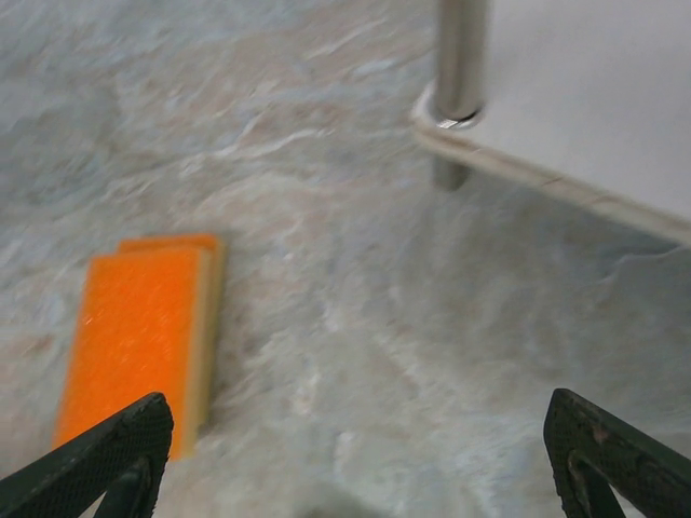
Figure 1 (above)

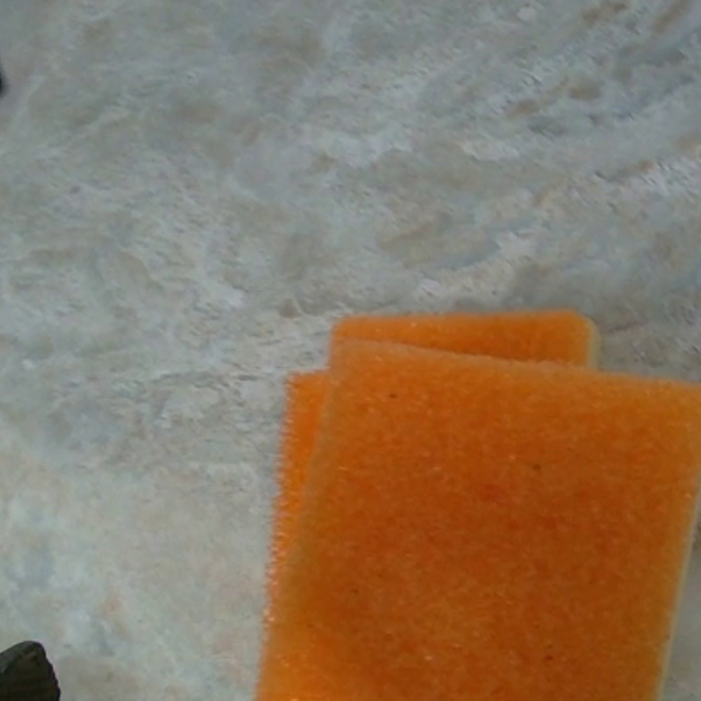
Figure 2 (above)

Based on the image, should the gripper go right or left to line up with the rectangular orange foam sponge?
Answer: Right
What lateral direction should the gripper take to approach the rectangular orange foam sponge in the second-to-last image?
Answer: Left
